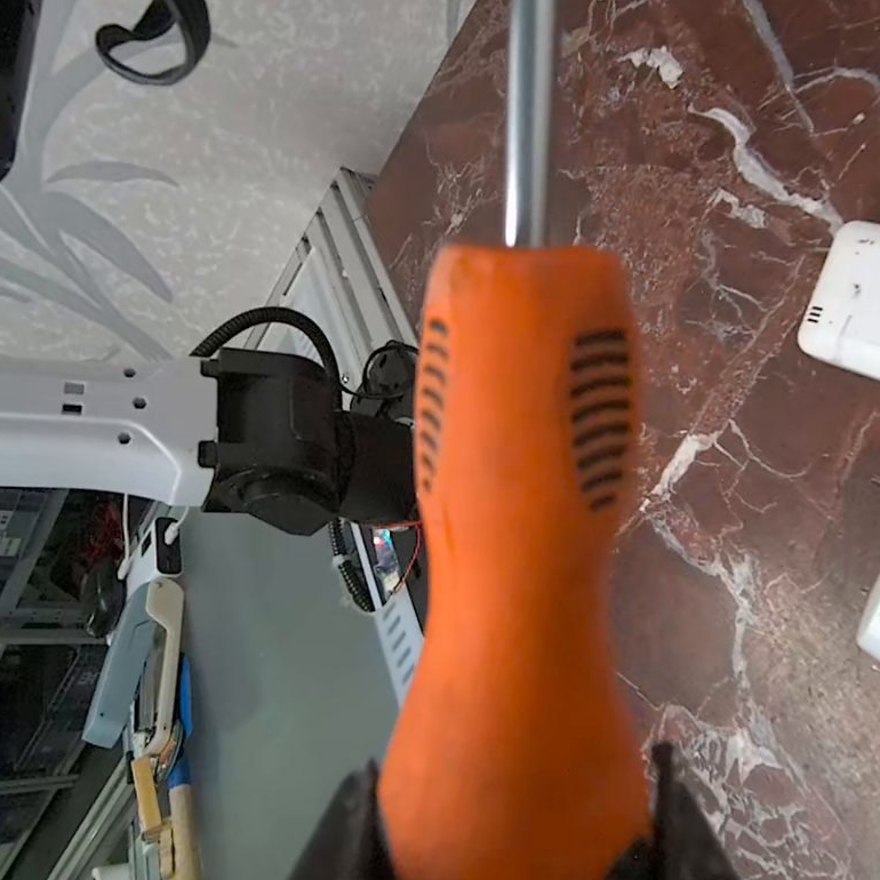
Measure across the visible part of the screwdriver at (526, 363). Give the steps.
True size ≈ 2.1 cm
Edges: (420, 366), (636, 360)
Size in the image = √((636 - 420)² + (366 - 360)²) = 216 px
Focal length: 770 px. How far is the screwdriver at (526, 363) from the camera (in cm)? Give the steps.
Depth = focal length · true size / size in the image = 770 · 2.1 / 216 = 7.5 cm
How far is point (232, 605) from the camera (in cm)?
69.3
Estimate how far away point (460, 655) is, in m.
0.07
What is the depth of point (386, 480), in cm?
47.5
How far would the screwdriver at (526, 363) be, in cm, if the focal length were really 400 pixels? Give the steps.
Depth = focal length · true size / size in the image = 400 · 2.1 / 216 = 3.9 cm
